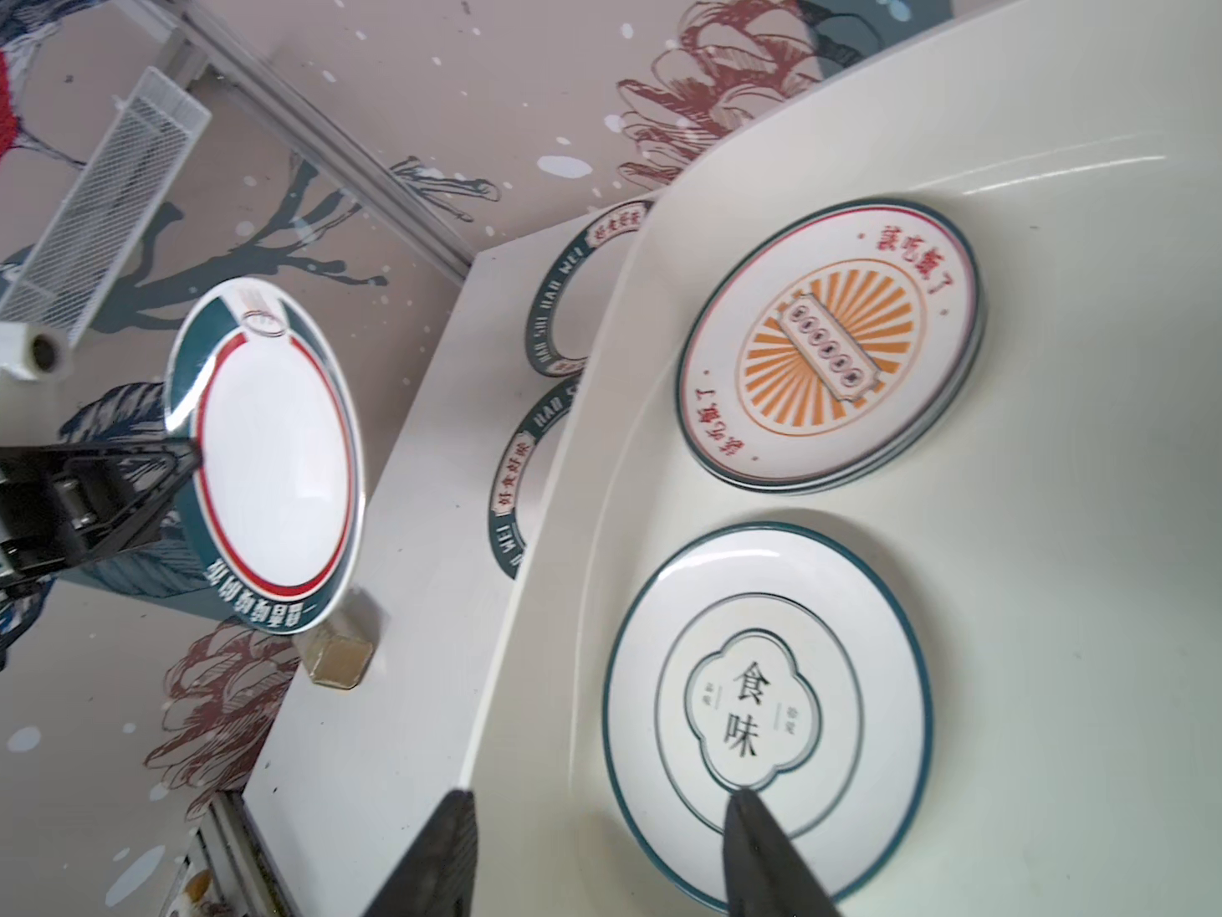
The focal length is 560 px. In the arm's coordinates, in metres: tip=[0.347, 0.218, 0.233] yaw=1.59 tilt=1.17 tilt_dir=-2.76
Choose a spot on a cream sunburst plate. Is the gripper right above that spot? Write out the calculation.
Cream sunburst plate: pixel (832, 343)
Spot straight below the gripper: (927, 863)
Error right in the picture ≈ 0.025 m, ignoring height (the point only appears left of the landing spot because of the viewpoint)
Error up in the picture ≈ 0.248 m
Picture right, in the arm's axes = (cos(yaw), sin(yaw)) = (cos(1.59), sin(1.59)) = (-0.019, 1.000)
Picture up, in the arm's axes = (-sin(yaw), cos(yaw)) = (-1.000, -0.019)
Move = error right * picture right + error up * picture up = 0.025 * (-0.019, 1.000) + 0.248 * (-1.000, -0.019) = (-0.248, 0.020) m
Goal = tip + move = (0.347, 0.218) + (-0.248, 0.020) = (0.099, 0.238) m
Distance to move = sqrt((-0.248)^2 + 0.020^2) = 0.249 m
Lined up (within 0.02 m)? 0.249 >= 0.02, so no
